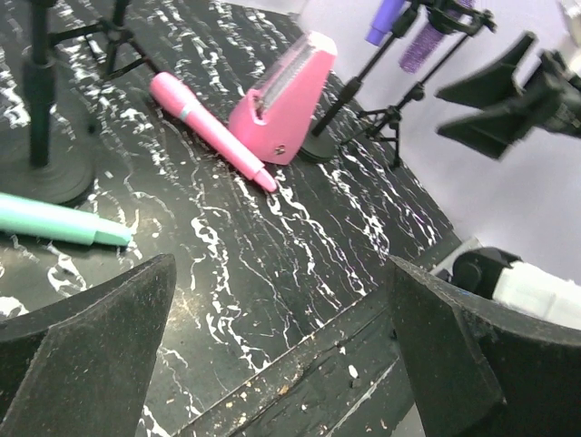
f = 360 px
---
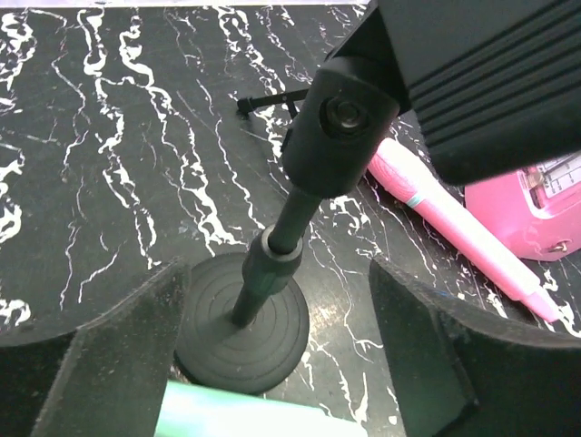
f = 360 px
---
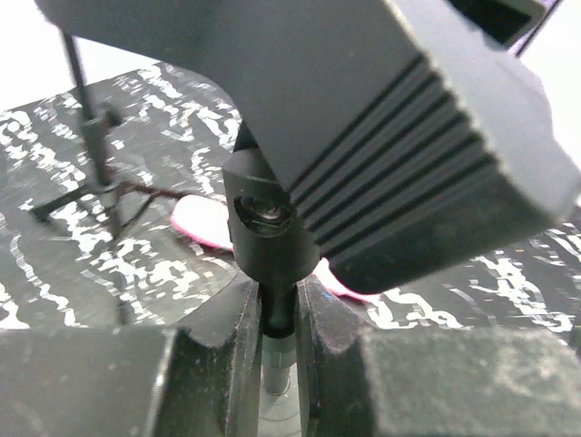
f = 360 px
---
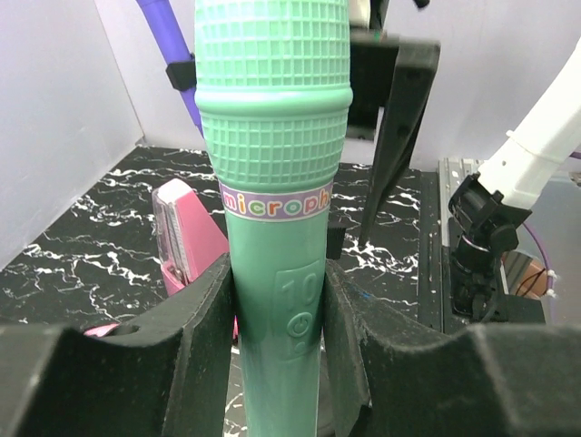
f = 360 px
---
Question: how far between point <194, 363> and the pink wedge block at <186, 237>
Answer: I get 38.1 cm.

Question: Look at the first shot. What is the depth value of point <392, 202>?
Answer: I'd say 72.2 cm.

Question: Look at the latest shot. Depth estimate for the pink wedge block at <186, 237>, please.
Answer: It's roughly 43.7 cm from the lens.

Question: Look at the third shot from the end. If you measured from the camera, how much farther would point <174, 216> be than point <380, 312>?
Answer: 17.9 cm.

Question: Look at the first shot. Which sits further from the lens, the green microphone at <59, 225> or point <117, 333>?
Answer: Farther: the green microphone at <59, 225>

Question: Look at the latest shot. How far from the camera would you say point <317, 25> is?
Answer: It's 8.2 cm away.

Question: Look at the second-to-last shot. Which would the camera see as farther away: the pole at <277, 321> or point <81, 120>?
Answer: Point <81, 120>.

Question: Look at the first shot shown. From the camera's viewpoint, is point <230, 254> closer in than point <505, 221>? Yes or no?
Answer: yes

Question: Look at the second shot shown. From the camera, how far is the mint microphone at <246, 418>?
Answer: Estimated at 22.1 cm.

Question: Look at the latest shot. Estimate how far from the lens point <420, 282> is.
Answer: It's 53.5 cm away.

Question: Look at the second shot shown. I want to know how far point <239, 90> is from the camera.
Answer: Its depth is about 39.9 cm.

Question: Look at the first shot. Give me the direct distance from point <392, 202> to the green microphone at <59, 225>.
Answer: I'd say 58.2 cm.

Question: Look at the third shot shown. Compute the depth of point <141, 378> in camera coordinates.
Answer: Somewhere near 3.1 cm.

